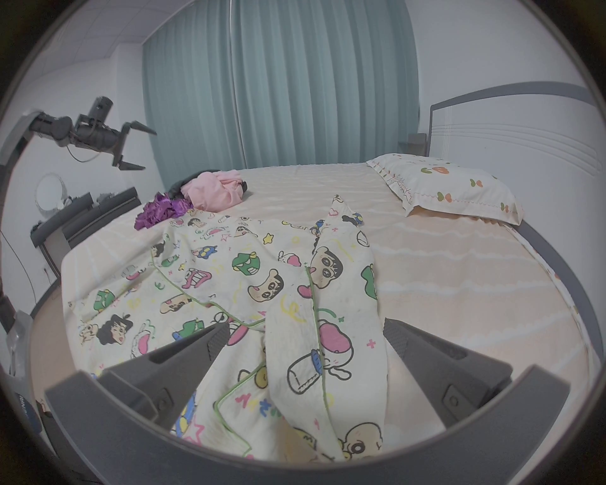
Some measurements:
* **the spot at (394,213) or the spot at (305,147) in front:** spot at (394,213)
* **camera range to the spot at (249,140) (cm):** 142.8
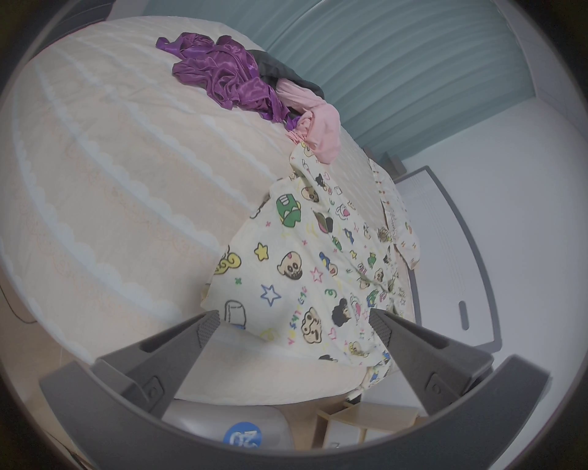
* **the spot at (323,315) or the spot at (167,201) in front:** spot at (167,201)
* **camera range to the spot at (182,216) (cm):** 13.9
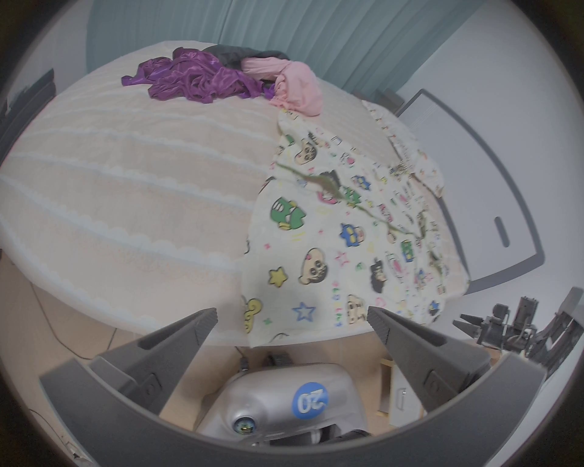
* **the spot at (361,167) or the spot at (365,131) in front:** spot at (361,167)
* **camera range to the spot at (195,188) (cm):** 17.2
